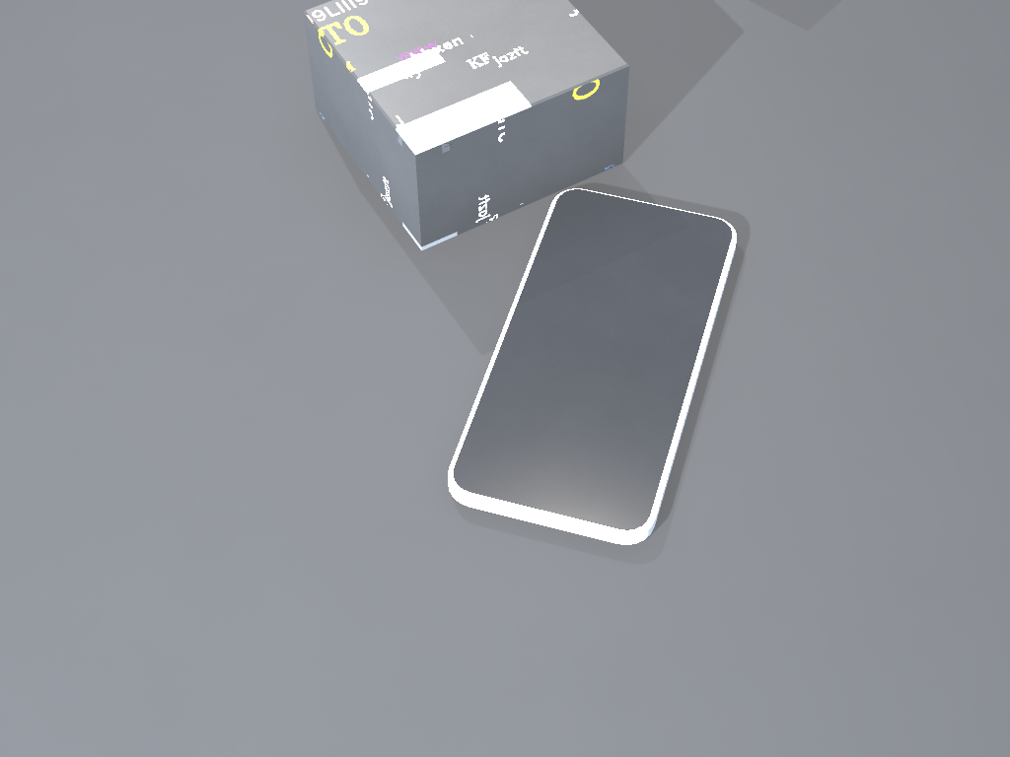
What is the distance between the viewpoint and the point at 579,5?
779 millimetres

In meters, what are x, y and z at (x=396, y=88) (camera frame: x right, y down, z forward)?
(-0.042, -0.113, 0.666)

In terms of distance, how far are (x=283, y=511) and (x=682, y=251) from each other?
0.621ft

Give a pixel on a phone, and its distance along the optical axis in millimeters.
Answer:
(596, 368), 642 millimeters

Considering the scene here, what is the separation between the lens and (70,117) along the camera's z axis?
2.417ft

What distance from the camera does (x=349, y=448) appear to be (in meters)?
0.630

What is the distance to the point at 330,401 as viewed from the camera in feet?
2.110

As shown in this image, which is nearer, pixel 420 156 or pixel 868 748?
pixel 868 748

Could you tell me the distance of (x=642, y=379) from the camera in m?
0.638

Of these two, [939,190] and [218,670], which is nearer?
[218,670]

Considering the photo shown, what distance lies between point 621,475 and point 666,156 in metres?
0.170

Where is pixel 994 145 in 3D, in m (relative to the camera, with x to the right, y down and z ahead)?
(0.207, -0.099, 0.723)

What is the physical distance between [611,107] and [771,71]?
0.103 m

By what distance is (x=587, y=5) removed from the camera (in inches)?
30.67

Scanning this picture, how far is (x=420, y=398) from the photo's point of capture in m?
0.644

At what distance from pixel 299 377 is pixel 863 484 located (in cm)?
21.4

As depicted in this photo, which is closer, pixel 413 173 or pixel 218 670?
pixel 218 670

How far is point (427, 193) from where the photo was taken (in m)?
0.664
